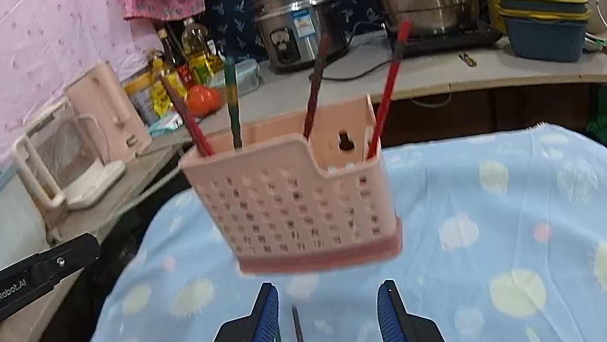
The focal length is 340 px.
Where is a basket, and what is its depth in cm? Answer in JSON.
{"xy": [293, 204], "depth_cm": 29.4}
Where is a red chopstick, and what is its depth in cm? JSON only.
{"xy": [404, 29], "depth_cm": 24.6}
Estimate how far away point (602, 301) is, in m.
0.20
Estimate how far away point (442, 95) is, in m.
0.67
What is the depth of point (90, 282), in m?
0.61
